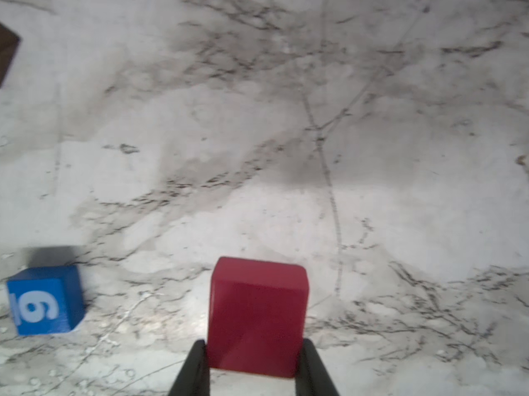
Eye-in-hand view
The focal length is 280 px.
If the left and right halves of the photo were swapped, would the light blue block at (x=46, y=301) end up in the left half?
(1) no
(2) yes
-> (1) no
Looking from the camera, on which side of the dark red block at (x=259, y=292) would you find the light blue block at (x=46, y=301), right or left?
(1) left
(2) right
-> (1) left
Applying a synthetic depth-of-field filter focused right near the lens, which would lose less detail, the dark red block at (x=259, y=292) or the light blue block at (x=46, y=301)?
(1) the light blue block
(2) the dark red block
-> (2) the dark red block
